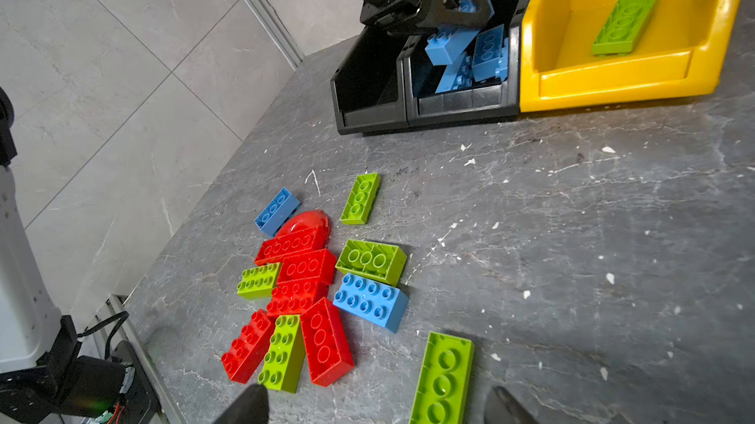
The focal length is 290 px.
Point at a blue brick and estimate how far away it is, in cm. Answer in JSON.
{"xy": [373, 300], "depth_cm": 25.4}
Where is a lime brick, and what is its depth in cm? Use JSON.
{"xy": [285, 355], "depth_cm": 27.1}
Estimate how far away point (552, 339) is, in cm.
19.0
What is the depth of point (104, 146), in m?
0.60
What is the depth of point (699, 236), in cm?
17.9
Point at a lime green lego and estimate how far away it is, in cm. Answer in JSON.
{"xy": [437, 415], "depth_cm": 19.4}
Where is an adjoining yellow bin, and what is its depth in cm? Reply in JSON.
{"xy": [674, 63], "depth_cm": 20.0}
